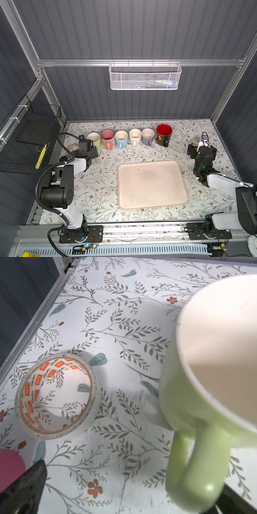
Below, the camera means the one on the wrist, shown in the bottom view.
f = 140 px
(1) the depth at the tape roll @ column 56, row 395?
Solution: About 0.18 metres.
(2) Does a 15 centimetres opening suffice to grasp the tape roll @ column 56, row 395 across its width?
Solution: Yes.
